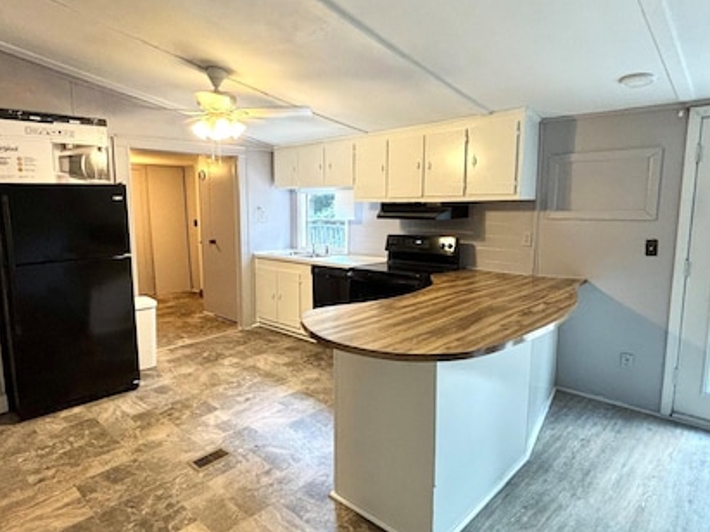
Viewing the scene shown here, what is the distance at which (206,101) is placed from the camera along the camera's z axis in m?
2.61

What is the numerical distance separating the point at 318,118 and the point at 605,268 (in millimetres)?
2576

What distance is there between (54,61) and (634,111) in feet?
13.9

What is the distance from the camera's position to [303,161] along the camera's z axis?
4.89 meters

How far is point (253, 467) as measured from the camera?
2487mm

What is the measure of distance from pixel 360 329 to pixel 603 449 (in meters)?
1.93

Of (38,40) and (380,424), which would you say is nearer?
(380,424)

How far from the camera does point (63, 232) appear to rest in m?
2.95

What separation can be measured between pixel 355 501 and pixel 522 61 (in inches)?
95.7

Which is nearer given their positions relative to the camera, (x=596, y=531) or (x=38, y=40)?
(x=596, y=531)

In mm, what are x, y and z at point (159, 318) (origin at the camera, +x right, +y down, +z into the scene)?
(-2592, 685, 5606)

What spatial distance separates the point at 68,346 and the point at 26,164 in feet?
4.37

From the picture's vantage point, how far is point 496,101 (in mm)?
3094

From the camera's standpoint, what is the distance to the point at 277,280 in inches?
195

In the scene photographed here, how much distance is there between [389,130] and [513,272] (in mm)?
1658

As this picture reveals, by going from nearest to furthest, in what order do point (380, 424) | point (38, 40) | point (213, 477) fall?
point (380, 424) → point (213, 477) → point (38, 40)

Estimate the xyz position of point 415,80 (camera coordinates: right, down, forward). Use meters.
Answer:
(0.36, -1.17, 2.78)

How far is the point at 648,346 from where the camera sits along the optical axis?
327cm

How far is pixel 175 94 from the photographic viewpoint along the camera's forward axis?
3687 mm

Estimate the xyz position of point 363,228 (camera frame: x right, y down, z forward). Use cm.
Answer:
(7, -42, 485)

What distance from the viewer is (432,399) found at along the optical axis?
179 centimetres

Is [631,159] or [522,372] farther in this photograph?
[631,159]

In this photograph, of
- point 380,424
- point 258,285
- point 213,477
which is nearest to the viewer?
point 380,424
